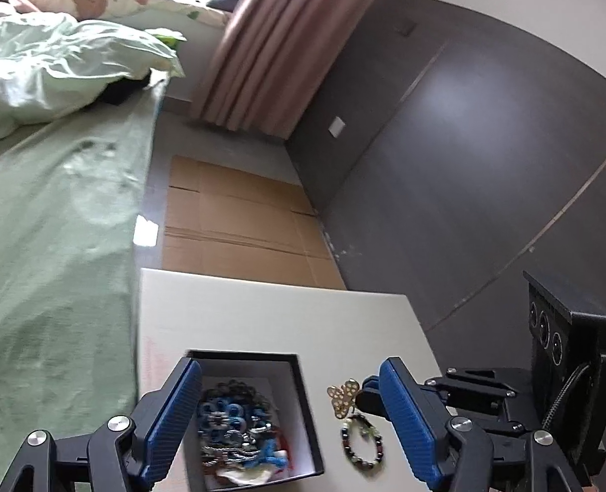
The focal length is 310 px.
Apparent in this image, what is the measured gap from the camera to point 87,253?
281 mm

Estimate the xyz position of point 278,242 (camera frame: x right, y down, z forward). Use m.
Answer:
(-0.094, -0.013, 1.175)

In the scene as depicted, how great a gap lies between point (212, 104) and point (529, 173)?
4.650 ft

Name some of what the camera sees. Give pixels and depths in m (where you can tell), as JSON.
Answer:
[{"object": "gold openwork ornament", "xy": [343, 395]}, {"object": "green sheet", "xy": [11, 258]}, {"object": "dark beaded bracelet", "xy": [363, 442]}, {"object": "dark wall panel", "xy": [485, 158], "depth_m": 0.758}, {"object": "white table", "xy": [336, 318], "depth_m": 0.410}]

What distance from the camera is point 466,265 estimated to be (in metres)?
0.78

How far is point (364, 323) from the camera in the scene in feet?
1.41

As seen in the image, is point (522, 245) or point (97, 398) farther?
point (522, 245)

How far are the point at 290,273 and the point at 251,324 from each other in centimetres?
75.7

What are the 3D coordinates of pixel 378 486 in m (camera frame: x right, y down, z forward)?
(0.089, 0.263, 0.257)

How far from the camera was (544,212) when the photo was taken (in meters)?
0.59

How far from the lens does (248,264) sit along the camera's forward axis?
3.344ft

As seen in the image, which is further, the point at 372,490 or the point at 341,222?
the point at 341,222

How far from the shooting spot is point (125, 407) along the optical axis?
0.21 metres

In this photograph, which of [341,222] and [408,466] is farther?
[341,222]

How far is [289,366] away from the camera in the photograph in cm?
26.6

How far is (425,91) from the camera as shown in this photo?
97.3 cm

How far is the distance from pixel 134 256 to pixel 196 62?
1.43 meters

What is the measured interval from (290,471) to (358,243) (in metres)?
0.99
